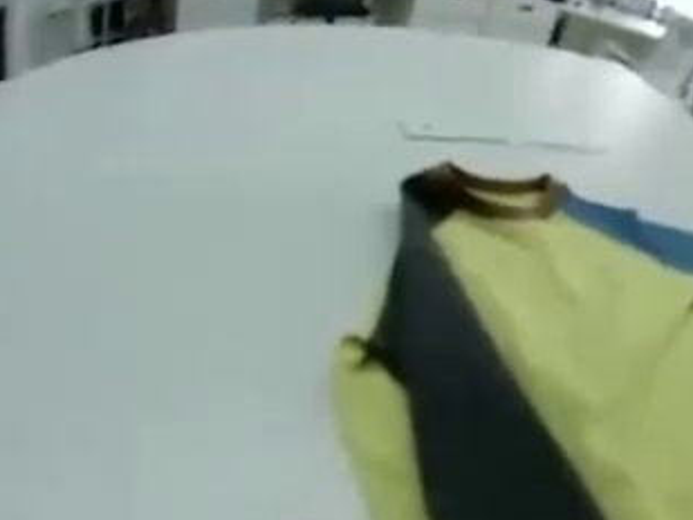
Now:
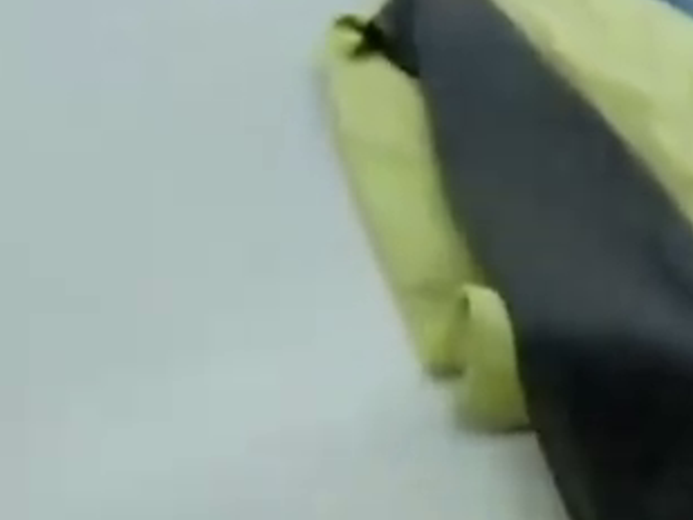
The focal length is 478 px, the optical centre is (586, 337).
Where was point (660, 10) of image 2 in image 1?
[625, 259]
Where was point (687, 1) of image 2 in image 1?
[654, 236]
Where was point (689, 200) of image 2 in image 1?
[607, 497]
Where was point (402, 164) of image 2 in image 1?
[396, 478]
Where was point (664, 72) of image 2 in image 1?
[611, 350]
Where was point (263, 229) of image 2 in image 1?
[306, 518]
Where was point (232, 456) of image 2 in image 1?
out of view
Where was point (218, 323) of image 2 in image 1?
out of view
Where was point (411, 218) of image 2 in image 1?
out of view
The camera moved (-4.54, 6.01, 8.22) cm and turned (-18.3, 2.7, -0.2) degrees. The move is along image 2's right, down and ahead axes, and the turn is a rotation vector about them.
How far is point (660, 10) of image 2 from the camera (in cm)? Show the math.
In image 1: (625, 259)
Lens distortion: too large to triangulate
Depth ≈ 32.8 cm
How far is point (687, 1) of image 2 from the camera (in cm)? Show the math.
In image 1: (654, 236)
Lens distortion: too large to triangulate
Depth ≈ 38.1 cm
